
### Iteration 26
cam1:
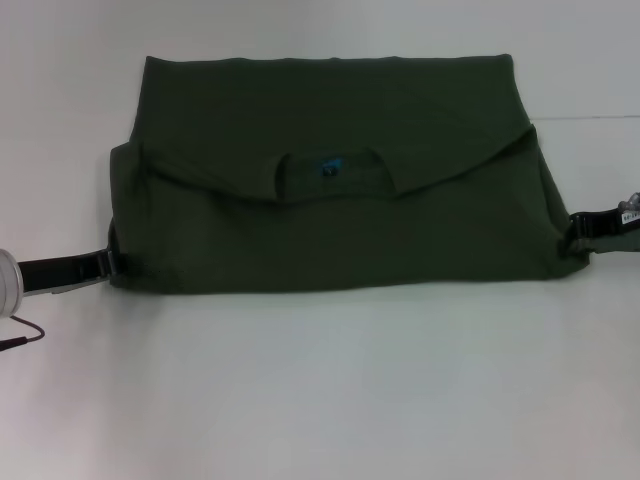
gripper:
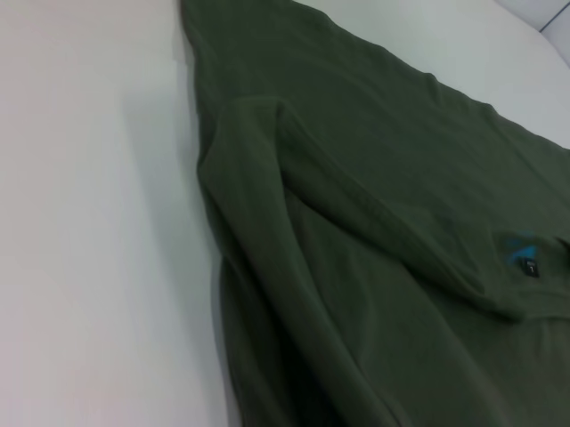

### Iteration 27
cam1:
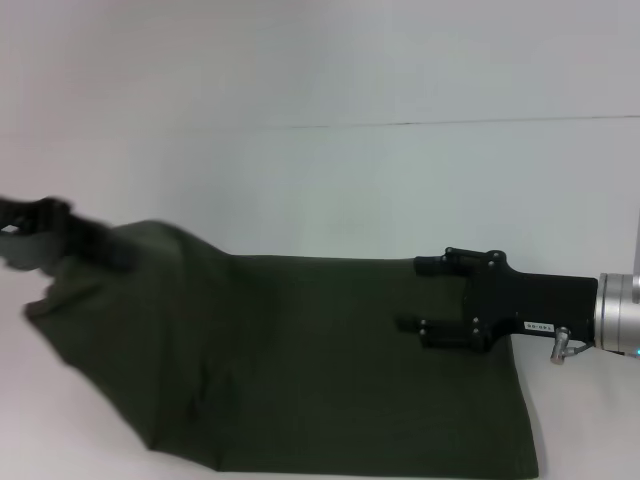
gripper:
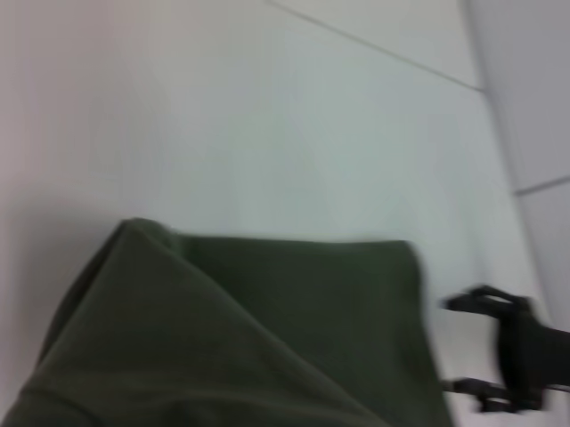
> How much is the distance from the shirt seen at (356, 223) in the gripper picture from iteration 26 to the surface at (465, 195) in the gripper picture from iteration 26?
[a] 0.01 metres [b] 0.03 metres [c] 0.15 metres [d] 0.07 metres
c
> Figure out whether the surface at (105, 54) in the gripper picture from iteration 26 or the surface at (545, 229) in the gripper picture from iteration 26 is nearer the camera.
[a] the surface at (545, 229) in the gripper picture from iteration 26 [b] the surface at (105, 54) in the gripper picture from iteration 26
b
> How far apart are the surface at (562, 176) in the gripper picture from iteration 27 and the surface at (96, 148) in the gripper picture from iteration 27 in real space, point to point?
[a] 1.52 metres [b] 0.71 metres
b
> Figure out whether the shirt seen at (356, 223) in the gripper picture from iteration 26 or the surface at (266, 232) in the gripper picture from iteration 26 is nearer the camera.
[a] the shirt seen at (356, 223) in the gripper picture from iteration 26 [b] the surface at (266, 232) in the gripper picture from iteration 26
b
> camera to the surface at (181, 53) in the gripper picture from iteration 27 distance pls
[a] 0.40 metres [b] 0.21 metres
a
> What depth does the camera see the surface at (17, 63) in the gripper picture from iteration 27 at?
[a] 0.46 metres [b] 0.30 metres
b
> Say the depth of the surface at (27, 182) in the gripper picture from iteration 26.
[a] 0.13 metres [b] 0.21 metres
b
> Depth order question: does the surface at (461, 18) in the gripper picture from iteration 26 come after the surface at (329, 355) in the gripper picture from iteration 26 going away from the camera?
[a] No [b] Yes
b
